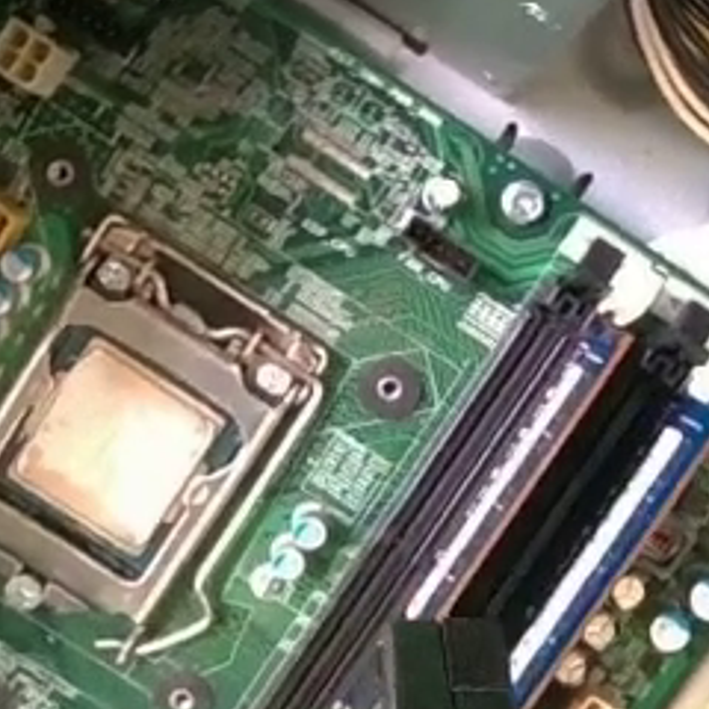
Q: If the CPU socket were knocked straight sideways toward the closer of the photo's left and right edges, which edge would it head for, left or right? Format: JSON
A: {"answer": "left"}
Q: Would turning the camera right reduce the error in centring the CPU socket? Format: JSON
A: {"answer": "no"}
